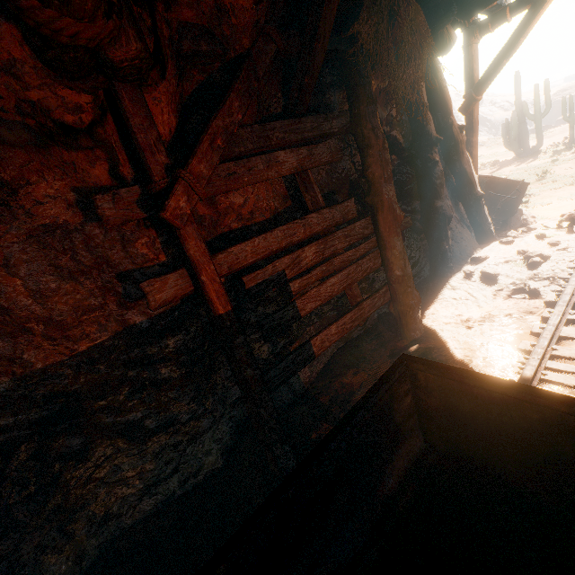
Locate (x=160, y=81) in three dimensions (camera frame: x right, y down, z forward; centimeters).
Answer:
(-91, -147, 205)

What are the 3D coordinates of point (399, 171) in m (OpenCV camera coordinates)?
(1.92, -2.00, 4.94)

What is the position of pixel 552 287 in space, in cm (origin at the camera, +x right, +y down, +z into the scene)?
(404, -1, 439)

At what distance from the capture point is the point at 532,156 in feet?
64.4

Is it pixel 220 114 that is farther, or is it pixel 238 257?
pixel 238 257

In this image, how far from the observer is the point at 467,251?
235 inches

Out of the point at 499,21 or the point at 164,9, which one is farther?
the point at 499,21

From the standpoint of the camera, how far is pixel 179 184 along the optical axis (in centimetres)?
203

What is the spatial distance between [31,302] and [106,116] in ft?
4.75

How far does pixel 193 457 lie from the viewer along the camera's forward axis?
329cm

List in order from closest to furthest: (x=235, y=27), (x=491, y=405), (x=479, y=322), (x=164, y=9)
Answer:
(x=491, y=405) < (x=164, y=9) < (x=235, y=27) < (x=479, y=322)

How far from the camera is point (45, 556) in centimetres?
250

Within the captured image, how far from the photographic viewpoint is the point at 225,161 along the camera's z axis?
2861 mm

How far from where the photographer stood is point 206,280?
2.36m

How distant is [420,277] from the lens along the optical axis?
5.65 metres

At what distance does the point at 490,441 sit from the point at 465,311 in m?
3.50

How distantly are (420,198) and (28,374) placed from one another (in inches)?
228

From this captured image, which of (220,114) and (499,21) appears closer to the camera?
(220,114)

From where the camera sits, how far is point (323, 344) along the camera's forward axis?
3447 mm

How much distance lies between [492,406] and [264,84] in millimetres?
3333

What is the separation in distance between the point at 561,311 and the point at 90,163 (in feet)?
17.3

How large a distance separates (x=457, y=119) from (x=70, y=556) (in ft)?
198

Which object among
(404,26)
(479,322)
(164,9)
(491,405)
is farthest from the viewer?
(479,322)
